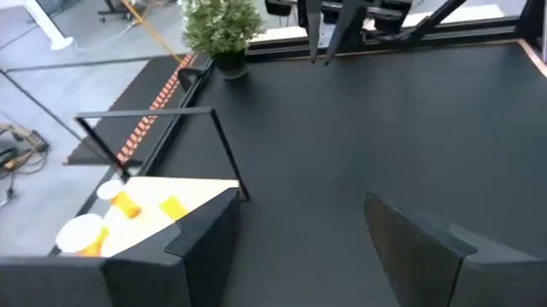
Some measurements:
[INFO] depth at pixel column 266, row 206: 43.0cm
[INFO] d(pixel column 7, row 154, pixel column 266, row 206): 272.7cm
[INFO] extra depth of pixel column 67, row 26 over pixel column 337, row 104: 359.6cm
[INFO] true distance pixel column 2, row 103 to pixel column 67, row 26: 197.9cm
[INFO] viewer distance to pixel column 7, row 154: 216.2cm
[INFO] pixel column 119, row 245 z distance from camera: 37.6cm
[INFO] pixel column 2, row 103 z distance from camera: 283.9cm
